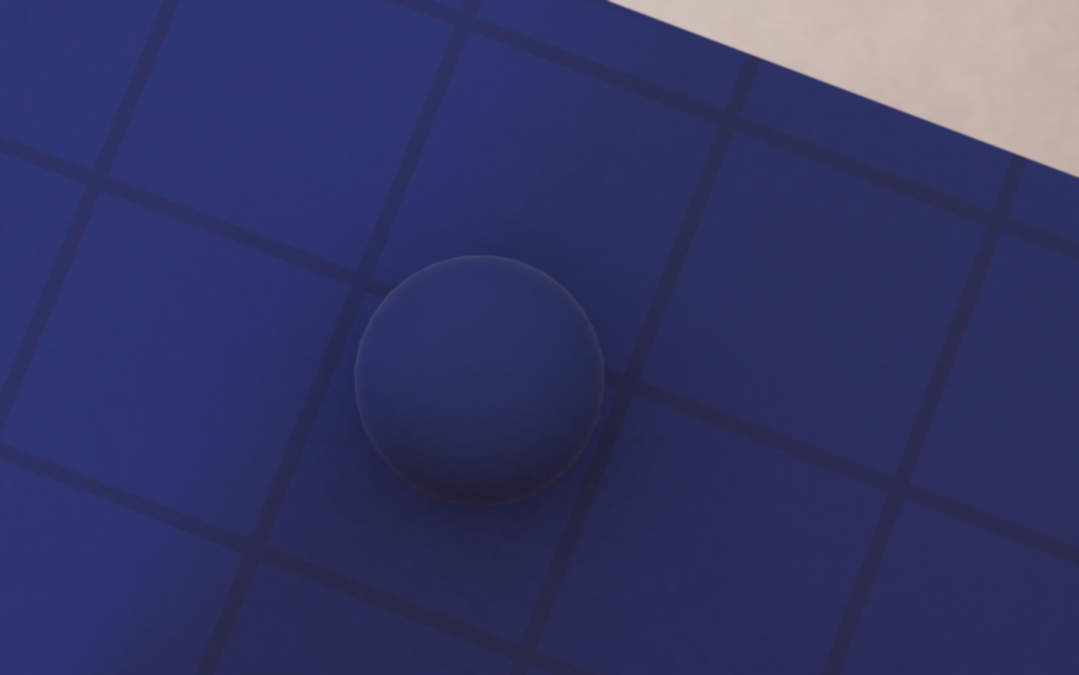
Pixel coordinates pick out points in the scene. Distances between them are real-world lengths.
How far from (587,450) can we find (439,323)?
0.047 meters

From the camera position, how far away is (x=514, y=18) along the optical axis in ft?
1.350

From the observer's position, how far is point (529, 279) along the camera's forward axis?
37.4cm

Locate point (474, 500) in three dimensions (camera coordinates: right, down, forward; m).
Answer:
(-0.010, 0.026, 0.377)

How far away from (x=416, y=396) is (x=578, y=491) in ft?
0.153

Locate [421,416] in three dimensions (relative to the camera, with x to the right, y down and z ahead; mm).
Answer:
(-18, 12, 366)

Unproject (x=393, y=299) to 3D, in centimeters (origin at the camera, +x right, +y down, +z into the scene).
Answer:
(-2.3, -0.6, 37.6)

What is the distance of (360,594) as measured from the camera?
0.399m

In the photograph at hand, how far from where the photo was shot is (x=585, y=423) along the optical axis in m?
0.375

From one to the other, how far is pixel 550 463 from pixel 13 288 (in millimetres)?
100

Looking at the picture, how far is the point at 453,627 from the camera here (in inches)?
15.70

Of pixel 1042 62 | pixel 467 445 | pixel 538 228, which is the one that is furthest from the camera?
pixel 1042 62

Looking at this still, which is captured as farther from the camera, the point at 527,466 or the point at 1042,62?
the point at 1042,62

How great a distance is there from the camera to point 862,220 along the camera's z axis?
407 millimetres

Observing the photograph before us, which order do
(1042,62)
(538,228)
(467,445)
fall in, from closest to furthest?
1. (467,445)
2. (538,228)
3. (1042,62)

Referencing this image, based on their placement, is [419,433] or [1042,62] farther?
[1042,62]

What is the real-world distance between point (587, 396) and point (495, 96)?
0.064 m

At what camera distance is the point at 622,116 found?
1.343 feet

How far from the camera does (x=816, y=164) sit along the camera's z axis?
0.408 metres

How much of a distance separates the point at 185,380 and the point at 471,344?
0.063m

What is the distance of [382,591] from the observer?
15.73 inches

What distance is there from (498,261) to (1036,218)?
0.095 meters
